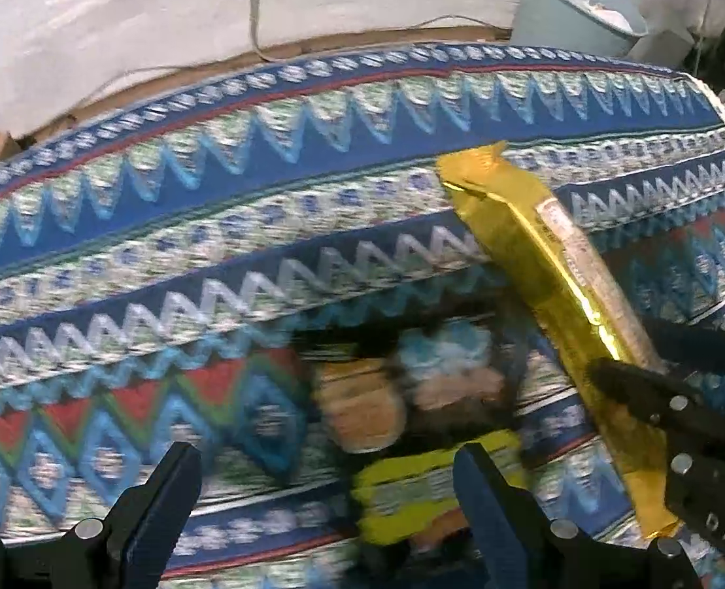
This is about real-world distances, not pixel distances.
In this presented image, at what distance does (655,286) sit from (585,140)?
9.8 centimetres

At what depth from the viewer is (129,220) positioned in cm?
16.8

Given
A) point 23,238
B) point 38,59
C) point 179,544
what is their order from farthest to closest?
point 38,59, point 23,238, point 179,544

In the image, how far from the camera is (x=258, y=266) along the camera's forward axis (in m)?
0.172

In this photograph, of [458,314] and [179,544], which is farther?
[458,314]

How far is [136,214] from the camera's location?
169 mm

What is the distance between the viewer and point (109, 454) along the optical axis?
134mm

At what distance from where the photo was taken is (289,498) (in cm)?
14.4

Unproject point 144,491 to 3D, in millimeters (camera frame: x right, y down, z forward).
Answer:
(-51, 46, 76)

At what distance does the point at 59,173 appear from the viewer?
0.534ft

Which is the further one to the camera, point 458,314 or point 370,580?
point 458,314

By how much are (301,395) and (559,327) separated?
11.8cm

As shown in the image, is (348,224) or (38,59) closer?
(348,224)

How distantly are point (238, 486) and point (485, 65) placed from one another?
10.05 inches

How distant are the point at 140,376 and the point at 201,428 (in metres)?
0.035

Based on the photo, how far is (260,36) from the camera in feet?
2.126

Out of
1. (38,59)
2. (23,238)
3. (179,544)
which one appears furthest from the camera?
(38,59)

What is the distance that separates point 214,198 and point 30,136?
830 millimetres

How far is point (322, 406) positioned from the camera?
0.157 m

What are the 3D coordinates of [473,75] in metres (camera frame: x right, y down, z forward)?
(0.066, -0.128, 0.203)

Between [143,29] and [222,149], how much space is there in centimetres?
62.8

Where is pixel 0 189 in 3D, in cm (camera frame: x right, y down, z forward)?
(-20.0, -6.8, 15.3)

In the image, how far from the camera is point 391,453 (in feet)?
0.474
